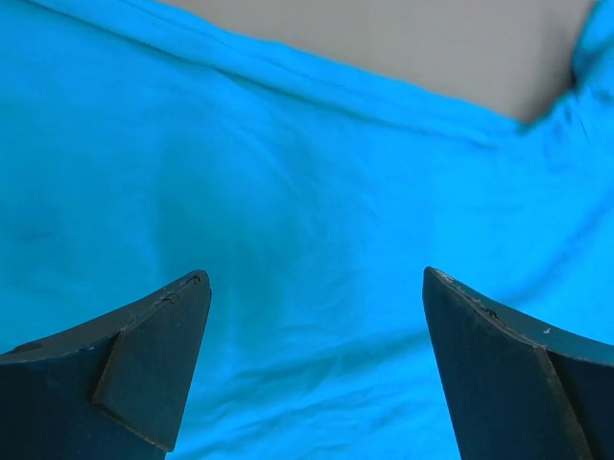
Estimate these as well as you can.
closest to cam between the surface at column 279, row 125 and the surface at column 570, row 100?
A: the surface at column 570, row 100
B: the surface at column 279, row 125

B: the surface at column 279, row 125

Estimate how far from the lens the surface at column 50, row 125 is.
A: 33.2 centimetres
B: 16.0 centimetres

B: 16.0 centimetres

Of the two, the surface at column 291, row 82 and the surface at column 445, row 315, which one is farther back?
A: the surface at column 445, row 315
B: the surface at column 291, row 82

B: the surface at column 291, row 82

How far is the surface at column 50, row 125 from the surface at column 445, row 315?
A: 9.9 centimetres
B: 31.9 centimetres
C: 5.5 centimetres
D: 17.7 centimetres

D: 17.7 centimetres

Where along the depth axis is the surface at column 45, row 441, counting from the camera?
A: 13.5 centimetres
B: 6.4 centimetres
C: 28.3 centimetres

B: 6.4 centimetres

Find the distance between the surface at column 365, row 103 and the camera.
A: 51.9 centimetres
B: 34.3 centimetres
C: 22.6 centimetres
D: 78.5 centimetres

C: 22.6 centimetres

